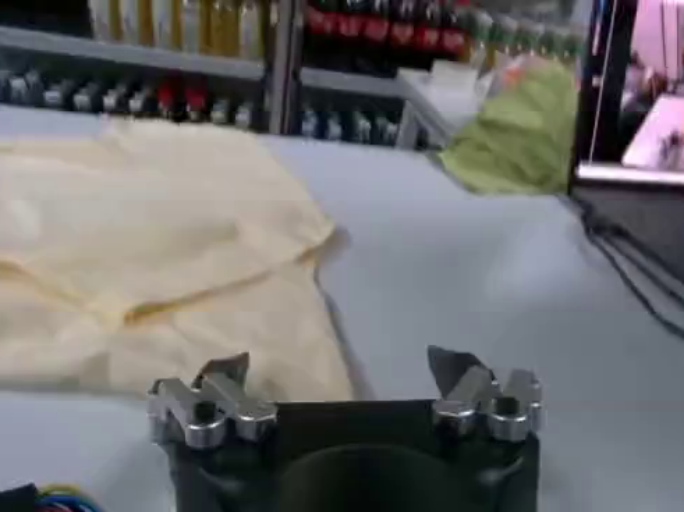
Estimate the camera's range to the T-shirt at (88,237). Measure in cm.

33.0 centimeters

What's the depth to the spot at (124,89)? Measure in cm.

132.5 centimeters

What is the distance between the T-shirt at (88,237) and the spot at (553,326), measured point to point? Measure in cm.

34.4 centimeters

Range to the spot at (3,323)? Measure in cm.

24.8 centimeters

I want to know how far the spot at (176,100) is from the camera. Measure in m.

1.266 meters

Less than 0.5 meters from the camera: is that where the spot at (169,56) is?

Nope

